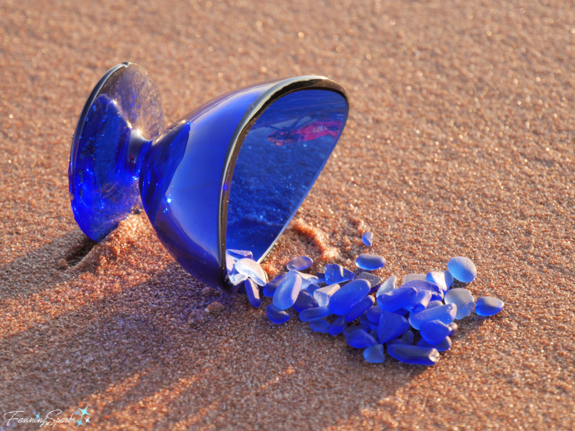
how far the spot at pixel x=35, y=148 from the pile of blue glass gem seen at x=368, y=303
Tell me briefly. 0.192 meters or so.
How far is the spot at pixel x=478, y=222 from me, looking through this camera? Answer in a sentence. That's 0.375 meters.
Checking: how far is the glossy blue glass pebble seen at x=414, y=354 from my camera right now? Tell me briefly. About 0.309 meters.
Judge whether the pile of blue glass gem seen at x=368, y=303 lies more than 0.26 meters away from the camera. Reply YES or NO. YES
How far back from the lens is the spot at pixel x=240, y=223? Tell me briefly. Around 0.363 meters.
